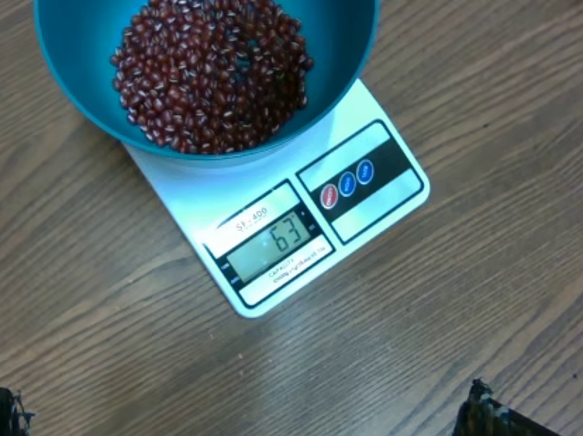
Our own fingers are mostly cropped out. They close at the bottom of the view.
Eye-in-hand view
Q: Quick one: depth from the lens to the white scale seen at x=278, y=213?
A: about 28.9 cm
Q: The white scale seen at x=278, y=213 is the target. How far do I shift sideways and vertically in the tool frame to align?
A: 2.2 cm right, then 3.2 cm down
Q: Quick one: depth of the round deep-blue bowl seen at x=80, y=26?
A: about 24.9 cm
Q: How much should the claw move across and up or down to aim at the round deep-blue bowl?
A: 8.9 cm left, then 7.5 cm up
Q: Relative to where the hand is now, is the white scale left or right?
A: right
